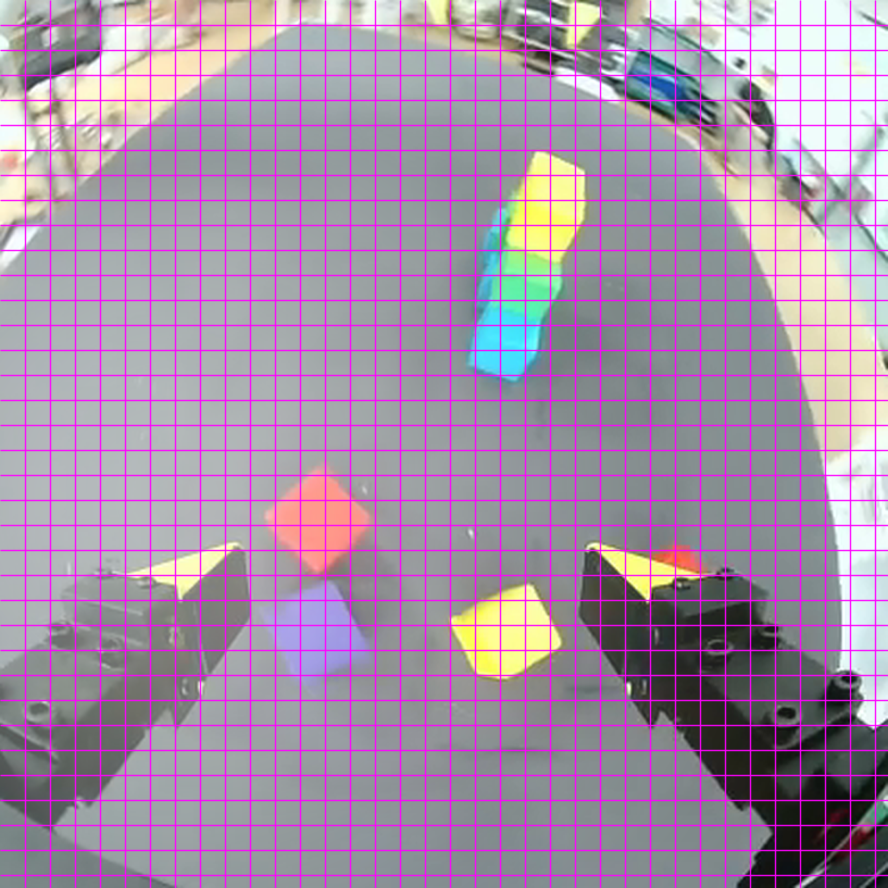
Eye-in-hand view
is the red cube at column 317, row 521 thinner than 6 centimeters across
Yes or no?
Yes
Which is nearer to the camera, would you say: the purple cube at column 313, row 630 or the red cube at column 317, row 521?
purple cube
